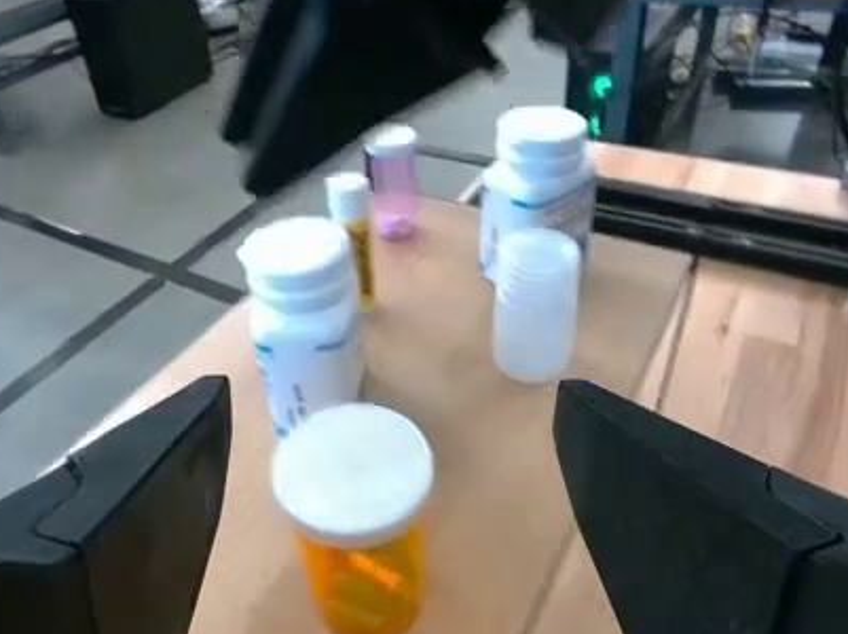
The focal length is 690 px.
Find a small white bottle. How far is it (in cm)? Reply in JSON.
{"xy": [540, 252], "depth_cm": 27.4}
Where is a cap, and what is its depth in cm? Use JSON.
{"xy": [352, 468], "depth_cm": 19.1}
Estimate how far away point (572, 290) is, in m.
0.279
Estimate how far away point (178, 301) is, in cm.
207.3
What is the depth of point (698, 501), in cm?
7.2
